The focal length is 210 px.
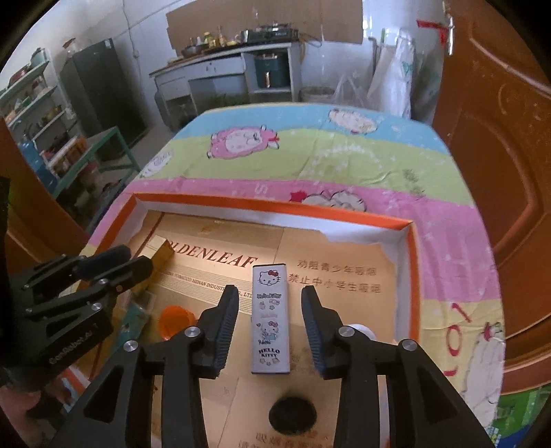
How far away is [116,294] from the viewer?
113 millimetres

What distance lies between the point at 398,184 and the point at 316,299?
0.201 meters

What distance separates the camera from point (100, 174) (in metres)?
1.413

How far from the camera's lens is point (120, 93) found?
1579 mm

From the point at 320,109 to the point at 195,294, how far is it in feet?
1.275

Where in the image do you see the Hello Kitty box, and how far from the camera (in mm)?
[269,314], 135 mm

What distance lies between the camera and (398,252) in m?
0.155

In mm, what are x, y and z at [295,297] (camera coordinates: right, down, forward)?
(18, 45, 152)

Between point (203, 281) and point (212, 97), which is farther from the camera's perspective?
point (212, 97)

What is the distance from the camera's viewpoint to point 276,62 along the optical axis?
113.1cm

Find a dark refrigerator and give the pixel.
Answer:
(103, 86)

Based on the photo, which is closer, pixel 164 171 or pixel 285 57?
pixel 164 171

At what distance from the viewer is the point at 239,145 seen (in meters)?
0.305

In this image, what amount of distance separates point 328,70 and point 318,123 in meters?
1.582

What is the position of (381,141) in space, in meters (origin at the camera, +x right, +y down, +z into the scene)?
(0.172, -0.148, 0.279)

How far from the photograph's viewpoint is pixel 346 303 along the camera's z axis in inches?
5.64

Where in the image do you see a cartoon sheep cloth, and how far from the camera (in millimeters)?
(310, 155), 264 millimeters

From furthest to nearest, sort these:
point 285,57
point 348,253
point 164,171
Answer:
point 285,57 → point 164,171 → point 348,253

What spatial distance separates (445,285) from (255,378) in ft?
0.586

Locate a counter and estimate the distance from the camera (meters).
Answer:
[220, 57], 1.069 meters

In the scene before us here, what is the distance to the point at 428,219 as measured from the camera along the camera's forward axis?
0.186 m

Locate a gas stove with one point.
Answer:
(271, 33)
